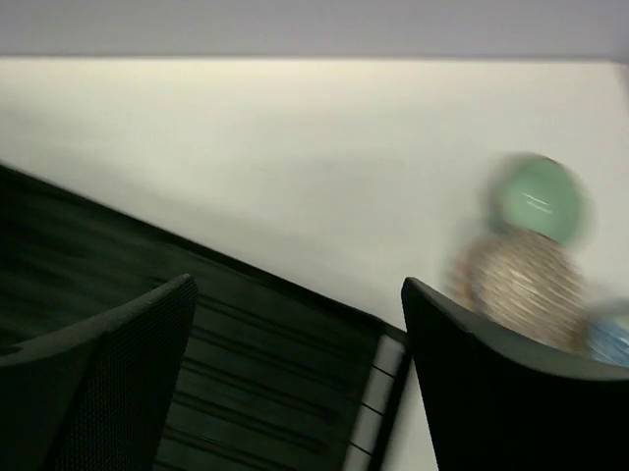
Where along the depth axis is the surface at x=142, y=241, counting from the camera?
a: 20 cm
b: 37 cm
Answer: b: 37 cm
Where along the depth axis is the surface at x=354, y=290, counting from the camera?
a: 22 cm
b: 31 cm
c: 43 cm
Answer: c: 43 cm
Where along the depth axis is the surface at x=401, y=161, counting from the camera?
a: 48 cm
b: 72 cm
Answer: a: 48 cm
Where along the depth axis is the surface at x=299, y=178, counting from the camera?
a: 21 cm
b: 10 cm
c: 45 cm
d: 97 cm
Answer: c: 45 cm
